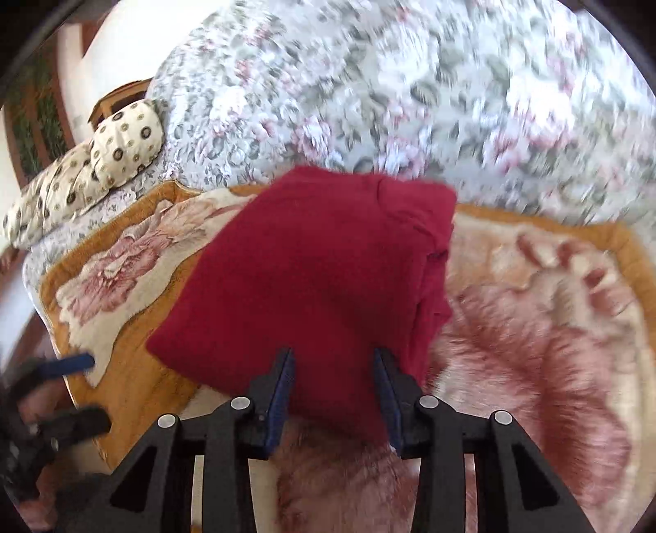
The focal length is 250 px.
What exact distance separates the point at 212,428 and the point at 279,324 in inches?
3.10

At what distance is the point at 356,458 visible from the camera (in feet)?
0.371

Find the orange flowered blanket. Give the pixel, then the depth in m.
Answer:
(135, 381), 0.165 m

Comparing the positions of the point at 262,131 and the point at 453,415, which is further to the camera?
the point at 262,131

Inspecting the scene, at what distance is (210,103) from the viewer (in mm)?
432

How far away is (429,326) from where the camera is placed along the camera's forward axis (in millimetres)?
133

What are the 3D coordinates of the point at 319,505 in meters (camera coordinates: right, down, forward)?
(-0.006, 0.111, 0.096)

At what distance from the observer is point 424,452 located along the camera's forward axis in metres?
0.063

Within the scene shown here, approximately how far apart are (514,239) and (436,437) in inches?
10.25

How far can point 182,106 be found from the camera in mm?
462

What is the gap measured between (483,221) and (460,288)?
145 mm

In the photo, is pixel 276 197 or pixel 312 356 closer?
pixel 312 356

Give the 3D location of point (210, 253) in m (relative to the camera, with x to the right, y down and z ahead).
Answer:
(-0.092, -0.029, 0.179)

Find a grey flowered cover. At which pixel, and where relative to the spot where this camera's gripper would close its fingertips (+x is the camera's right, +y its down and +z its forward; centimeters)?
(410, 103), offset (11.8, -31.5, 15.6)

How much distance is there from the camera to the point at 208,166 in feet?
1.614

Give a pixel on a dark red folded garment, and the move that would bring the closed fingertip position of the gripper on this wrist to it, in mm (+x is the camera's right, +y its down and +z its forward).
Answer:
(312, 271), offset (-11, -48, 14)

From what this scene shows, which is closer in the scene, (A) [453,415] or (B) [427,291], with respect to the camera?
(A) [453,415]

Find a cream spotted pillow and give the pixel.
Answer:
(119, 144)

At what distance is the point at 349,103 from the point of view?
322mm

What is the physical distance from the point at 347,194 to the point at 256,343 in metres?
0.141

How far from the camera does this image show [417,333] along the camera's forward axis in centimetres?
12.5
